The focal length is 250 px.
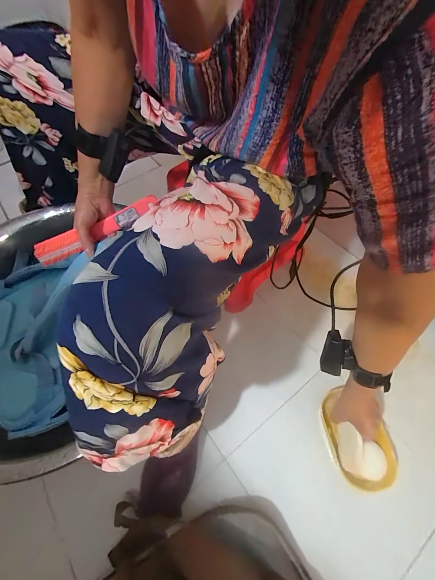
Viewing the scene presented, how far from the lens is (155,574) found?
392mm

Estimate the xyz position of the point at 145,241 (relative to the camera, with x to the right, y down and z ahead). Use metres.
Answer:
(-0.048, -0.032, 0.168)

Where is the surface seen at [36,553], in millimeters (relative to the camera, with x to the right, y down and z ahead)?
(-378, 550, 528)

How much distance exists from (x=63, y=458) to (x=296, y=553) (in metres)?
0.407

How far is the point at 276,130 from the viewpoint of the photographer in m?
0.217

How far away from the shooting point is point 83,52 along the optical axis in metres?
0.313

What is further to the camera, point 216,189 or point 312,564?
point 312,564

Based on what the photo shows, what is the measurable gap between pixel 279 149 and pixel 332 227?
552 mm

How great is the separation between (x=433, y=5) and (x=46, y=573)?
920 millimetres

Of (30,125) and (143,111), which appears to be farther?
(30,125)

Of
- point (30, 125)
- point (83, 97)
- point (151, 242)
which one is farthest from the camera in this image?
point (30, 125)

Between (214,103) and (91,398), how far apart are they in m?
0.270

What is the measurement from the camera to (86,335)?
13.8 centimetres

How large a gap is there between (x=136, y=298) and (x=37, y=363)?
485 mm

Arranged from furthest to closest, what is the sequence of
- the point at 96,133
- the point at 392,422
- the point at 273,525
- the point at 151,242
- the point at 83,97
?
the point at 392,422 > the point at 273,525 > the point at 96,133 > the point at 83,97 > the point at 151,242

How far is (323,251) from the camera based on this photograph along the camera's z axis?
2.280ft

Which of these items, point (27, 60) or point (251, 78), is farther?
point (27, 60)

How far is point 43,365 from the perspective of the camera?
49.4 cm

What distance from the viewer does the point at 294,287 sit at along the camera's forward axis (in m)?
0.620

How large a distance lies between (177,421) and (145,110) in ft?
1.400

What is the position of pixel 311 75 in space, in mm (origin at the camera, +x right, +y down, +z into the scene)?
(58, -132, 155)

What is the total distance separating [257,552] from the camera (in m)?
0.410

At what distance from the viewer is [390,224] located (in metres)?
0.179
